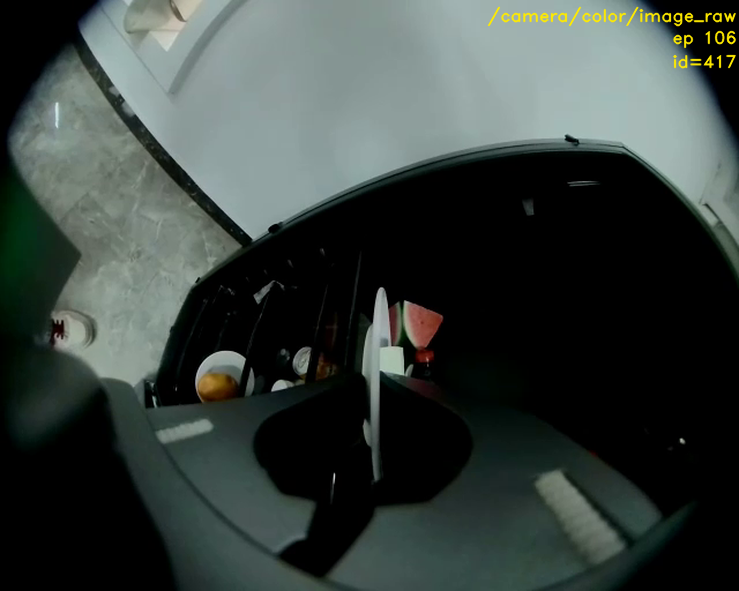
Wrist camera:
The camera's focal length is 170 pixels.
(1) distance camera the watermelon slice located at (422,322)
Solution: 29.7 cm.
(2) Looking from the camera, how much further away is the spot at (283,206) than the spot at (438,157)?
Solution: 38.0 cm.
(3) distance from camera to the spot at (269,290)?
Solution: 32.2 cm.
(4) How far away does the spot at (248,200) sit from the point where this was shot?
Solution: 51.0 cm.
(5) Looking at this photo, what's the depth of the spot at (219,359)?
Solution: 31.6 cm.
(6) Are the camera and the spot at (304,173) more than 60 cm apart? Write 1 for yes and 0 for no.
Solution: 0
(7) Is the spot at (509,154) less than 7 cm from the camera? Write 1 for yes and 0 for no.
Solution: 0
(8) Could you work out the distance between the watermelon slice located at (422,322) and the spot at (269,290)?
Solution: 29.9 cm.
